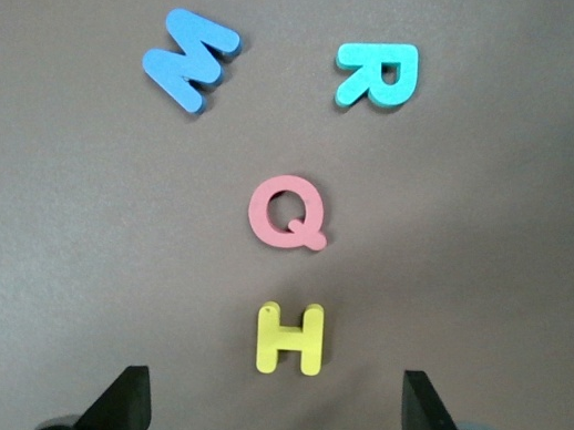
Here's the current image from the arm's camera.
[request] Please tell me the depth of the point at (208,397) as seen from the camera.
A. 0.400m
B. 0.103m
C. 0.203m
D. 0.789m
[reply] C
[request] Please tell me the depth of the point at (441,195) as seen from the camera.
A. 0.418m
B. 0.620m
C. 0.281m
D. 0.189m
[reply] D
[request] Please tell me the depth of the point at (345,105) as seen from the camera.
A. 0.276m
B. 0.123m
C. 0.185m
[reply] C
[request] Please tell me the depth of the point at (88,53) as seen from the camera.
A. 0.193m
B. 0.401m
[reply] A
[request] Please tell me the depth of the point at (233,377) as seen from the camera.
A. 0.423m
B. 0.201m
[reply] B
